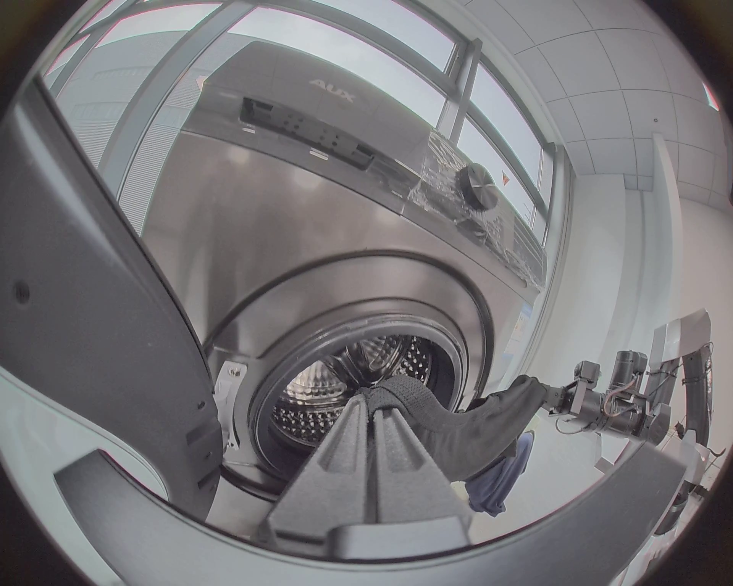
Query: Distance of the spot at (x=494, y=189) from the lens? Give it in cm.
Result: 20.1 centimeters.
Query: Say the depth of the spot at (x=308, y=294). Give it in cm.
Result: 17.4 centimeters.
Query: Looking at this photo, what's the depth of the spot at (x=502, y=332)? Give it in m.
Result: 0.304 meters.
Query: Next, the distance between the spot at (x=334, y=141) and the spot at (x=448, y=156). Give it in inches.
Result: 5.0 inches.
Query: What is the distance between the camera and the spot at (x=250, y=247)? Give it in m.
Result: 0.142 meters.
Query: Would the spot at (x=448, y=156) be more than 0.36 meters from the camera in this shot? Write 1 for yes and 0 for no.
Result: 0
